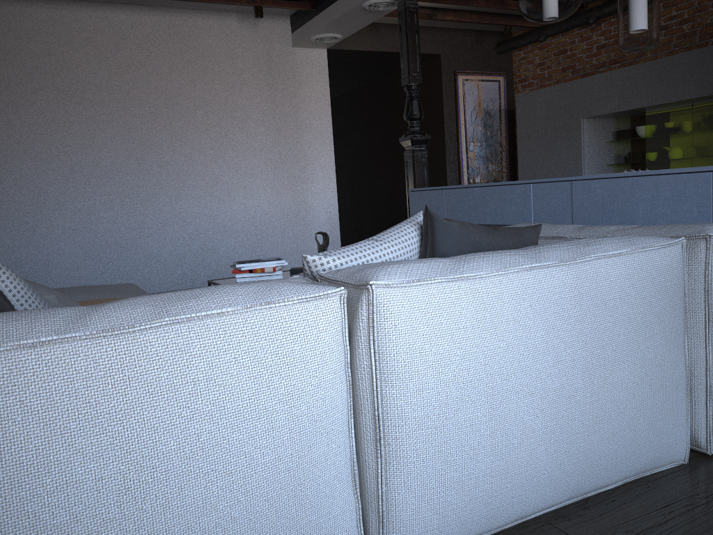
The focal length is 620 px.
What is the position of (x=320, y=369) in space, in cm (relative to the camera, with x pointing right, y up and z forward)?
(-7, -19, 121)

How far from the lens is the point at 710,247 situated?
1.74 m

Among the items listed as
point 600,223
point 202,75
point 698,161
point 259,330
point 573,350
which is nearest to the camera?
point 259,330

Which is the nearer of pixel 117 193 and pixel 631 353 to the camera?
pixel 631 353

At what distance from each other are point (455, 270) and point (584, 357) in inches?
15.7

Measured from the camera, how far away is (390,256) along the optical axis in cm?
165

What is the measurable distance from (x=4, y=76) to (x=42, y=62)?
0.33 meters

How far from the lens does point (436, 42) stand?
7348mm

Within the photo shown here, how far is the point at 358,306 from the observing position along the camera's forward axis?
4.22 feet

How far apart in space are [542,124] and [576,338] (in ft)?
18.4

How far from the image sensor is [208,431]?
1087 mm

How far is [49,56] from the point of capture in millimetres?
5512

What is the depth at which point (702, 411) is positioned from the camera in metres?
1.80

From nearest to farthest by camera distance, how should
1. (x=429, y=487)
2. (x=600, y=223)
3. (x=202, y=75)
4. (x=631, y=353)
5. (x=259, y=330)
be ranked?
(x=259, y=330) < (x=429, y=487) < (x=631, y=353) < (x=600, y=223) < (x=202, y=75)

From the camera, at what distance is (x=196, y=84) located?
612 centimetres

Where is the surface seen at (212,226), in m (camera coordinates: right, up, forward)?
(-1.47, 0.46, 6.30)

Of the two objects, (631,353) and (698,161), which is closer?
(631,353)

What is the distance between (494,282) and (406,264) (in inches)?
8.1

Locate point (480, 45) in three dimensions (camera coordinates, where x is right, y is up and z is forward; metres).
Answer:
(1.54, 2.80, 7.65)

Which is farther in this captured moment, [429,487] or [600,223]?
[600,223]

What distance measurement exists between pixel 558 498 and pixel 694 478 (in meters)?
0.44

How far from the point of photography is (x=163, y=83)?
5.98 meters

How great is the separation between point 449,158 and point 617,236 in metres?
5.98
